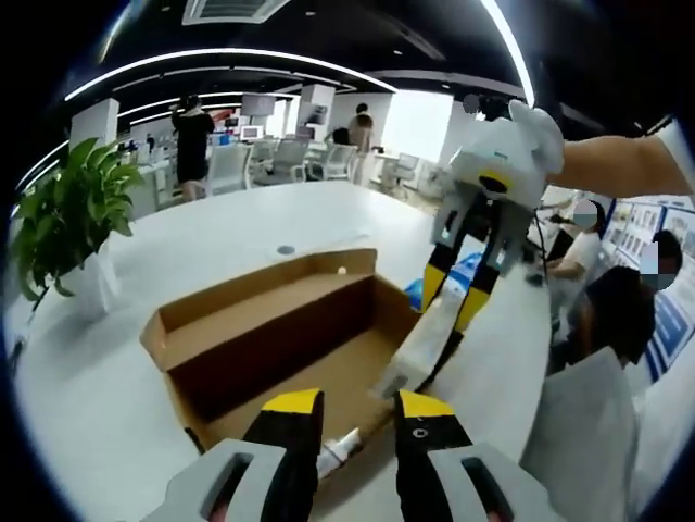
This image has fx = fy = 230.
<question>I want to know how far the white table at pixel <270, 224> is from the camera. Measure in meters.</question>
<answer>0.613 m.</answer>
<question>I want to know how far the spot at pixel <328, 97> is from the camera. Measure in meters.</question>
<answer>4.502 m.</answer>
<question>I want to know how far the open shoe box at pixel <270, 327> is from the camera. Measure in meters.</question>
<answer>0.229 m.</answer>
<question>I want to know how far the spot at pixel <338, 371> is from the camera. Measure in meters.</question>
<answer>0.288 m.</answer>
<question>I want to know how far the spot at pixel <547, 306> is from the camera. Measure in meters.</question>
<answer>0.534 m.</answer>
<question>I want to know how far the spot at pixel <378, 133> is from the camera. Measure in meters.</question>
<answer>4.727 m.</answer>
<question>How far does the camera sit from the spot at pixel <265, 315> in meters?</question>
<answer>0.241 m.</answer>
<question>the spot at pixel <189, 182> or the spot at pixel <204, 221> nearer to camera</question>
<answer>The spot at pixel <204, 221>.</answer>
